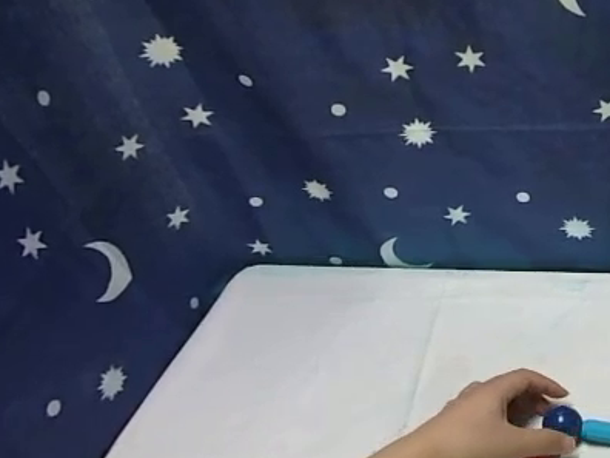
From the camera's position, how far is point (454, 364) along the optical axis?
0.71 m

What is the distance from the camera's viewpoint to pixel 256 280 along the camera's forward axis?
0.91m

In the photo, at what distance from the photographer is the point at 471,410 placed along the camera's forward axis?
56.2 cm

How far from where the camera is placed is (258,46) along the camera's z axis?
2.350 feet

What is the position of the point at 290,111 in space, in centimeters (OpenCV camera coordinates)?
(-1.3, -13.0, 75.7)

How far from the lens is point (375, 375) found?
732 mm

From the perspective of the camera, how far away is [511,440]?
1.791 ft

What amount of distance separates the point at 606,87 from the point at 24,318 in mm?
522

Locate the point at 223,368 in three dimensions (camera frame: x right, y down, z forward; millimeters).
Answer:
(-75, 157, 818)

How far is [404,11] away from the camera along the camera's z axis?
639 mm

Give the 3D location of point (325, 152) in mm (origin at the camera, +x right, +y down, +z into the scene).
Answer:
(20, -88, 784)

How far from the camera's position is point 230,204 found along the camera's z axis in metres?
0.87

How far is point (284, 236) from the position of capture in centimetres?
89.4
